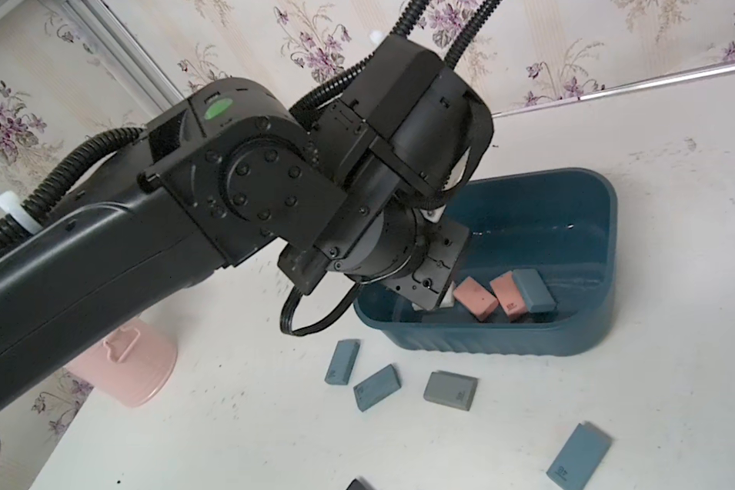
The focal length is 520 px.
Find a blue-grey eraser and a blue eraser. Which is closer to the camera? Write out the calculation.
Blue-grey eraser: at (345, 356), depth ≈ 54.5 cm
Blue eraser: at (586, 446), depth ≈ 38.4 cm
Depths: 38.4 < 54.5
Answer: blue eraser
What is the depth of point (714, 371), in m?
0.382
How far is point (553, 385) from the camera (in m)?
0.431
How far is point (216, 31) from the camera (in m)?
0.788
